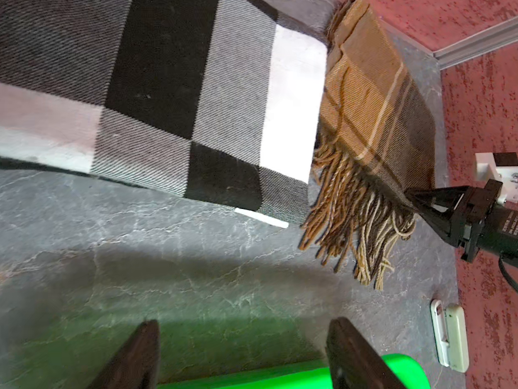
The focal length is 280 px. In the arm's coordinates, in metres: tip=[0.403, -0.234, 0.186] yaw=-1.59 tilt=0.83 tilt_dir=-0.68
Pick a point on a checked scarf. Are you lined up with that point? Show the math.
Checked scarf: pixel (151, 69)
Spot straight below the gripper: (132, 264)
Error right in the image ≈ 0.002 m
Error up in the image ≈ 0.156 m
Image right, in the arm's axes = (cos(yaw), sin(yaw)) = (cos(-1.59), sin(-1.59)) = (-0.019, -1.000)
Image up, in the arm's axes = (-sin(yaw), cos(yaw)) = (1.000, -0.019)
Move = error right · image right + error up · image up = 0.002 · (-0.019, -1.000) + 0.156 · (1.000, -0.019) = (0.156, -0.005) m
Target = tip + move = (0.403, -0.234) + (0.156, -0.005) = (0.559, -0.239) m
Distance to move = √(0.156² + (-0.005)²) = 0.156 m
Lined up (within 0.02 m)? 0.156 ≥ 0.02, so no
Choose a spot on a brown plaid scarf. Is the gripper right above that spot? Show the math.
Brown plaid scarf: pixel (375, 99)
Spot straight below the gripper: (132, 264)
Error right in the image ≈ 0.323 m
Error up in the image ≈ 0.198 m
Image right, in the arm's axes = (cos(yaw), sin(yaw)) = (cos(-1.59), sin(-1.59)) = (-0.019, -1.000)
Image up, in the arm's axes = (-sin(yaw), cos(yaw)) = (1.000, -0.019)
Move = error right · image right + error up · image up = 0.323 · (-0.019, -1.000) + 0.198 · (1.000, -0.019) = (0.192, -0.327) m
Target = tip + move = (0.403, -0.234) + (0.192, -0.327) = (0.595, -0.561) m
Distance to move = √(0.192² + (-0.327)²) = 0.379 m
Lined up (within 0.02 m)? 0.379 ≥ 0.02, so no
